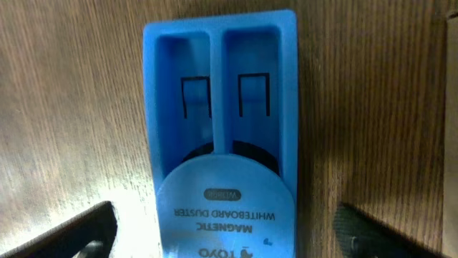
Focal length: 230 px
**Question:** Find the depth of the blue case at <220, 60>. No need to be exact.
**Answer:** Approx. 0.08 metres.

**Question:** Relative to the gripper's current aim, how far over and up or down is the blue case at <220, 60>? No need to be exact.
**Answer:** Left 0.00 metres, up 0.06 metres.

